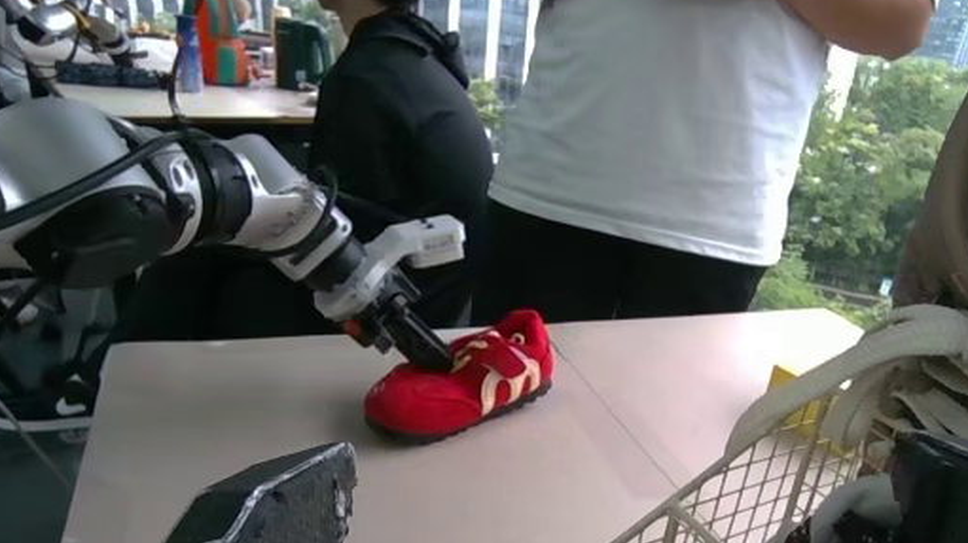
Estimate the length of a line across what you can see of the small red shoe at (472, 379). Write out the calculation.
True size ~ 15.0 cm
Edges: (373, 426), (550, 344)
Size in pixels = sqrt((550 - 373)**2 + (426 - 344)**2) = 195 px
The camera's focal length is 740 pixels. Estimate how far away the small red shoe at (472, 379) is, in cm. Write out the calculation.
Depth = focal length * true size / size in pixels = 740 * 15.0 / 195 = 56.9 cm
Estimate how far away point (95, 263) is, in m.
0.362
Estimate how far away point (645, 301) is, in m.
0.918
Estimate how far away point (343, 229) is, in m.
0.511
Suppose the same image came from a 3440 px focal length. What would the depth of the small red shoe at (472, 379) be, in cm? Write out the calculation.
Depth = focal length * true size / size in pixels = 3440 * 15.0 / 195 = 264.6 cm
